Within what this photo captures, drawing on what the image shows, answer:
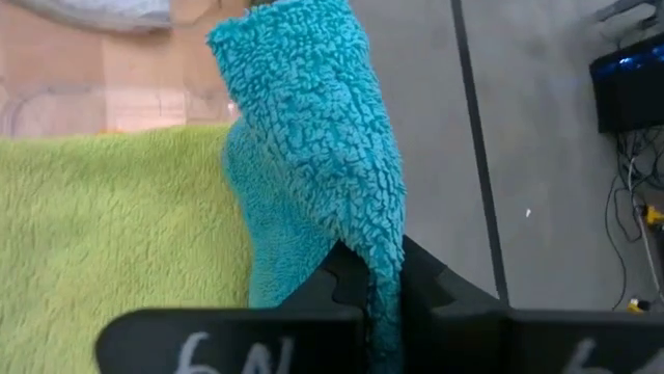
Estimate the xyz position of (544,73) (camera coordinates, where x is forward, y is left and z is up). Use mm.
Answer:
(1890, -1197, 640)

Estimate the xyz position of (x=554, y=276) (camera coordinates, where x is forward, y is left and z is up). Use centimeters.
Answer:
(174.1, -115.7, -47.0)

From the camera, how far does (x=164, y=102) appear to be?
0.227 m

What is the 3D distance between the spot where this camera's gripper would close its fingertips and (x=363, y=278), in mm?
37

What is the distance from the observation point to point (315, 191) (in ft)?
0.309

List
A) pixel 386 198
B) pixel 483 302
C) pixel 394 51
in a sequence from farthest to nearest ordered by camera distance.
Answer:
1. pixel 394 51
2. pixel 386 198
3. pixel 483 302

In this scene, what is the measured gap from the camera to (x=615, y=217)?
2.040 m

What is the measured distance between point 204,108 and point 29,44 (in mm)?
102

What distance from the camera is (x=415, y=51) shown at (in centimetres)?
149.1

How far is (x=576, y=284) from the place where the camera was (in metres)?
1.814

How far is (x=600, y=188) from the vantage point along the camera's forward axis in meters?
2.005

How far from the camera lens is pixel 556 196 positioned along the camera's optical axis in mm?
1819

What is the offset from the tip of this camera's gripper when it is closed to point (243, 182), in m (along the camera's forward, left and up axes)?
(0.047, 0.052, 0.020)

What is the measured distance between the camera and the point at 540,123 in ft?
5.985

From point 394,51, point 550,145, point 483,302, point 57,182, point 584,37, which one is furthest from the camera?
point 584,37

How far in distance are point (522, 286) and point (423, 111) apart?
0.980 meters

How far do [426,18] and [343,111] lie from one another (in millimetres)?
1693

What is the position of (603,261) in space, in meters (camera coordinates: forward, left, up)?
(1.942, -1.576, -0.434)

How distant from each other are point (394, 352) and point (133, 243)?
0.498 feet

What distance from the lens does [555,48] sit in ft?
6.428

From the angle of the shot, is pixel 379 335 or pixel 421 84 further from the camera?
pixel 421 84

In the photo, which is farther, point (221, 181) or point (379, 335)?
point (221, 181)

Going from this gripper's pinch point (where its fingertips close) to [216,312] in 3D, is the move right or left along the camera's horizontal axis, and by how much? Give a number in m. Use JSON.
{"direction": "left", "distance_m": 0.023}

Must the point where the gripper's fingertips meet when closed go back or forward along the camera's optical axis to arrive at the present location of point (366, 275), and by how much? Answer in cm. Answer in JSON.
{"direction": "back", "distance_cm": 3.3}

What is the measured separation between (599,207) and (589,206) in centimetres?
9.5

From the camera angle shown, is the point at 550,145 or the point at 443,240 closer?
the point at 443,240

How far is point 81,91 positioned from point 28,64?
1.14 inches
